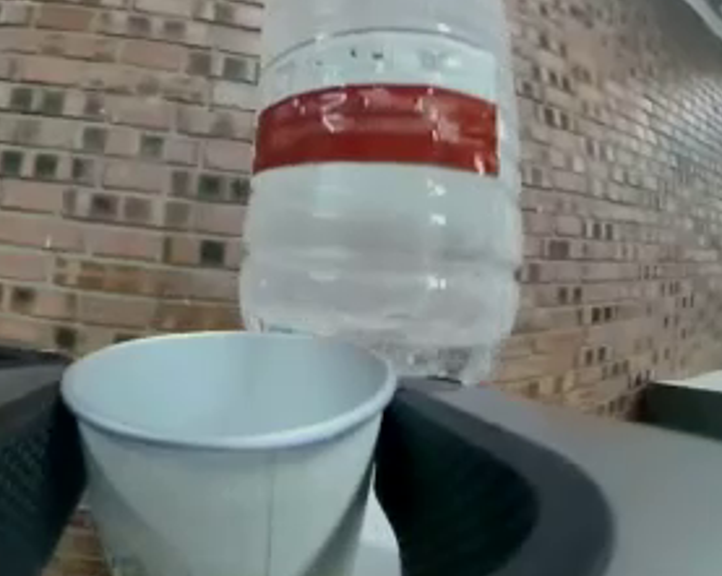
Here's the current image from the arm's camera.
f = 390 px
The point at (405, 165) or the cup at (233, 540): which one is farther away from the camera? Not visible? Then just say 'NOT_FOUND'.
the point at (405, 165)
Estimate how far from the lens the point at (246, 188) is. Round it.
67 centimetres
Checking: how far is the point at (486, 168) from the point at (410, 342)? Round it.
12 centimetres
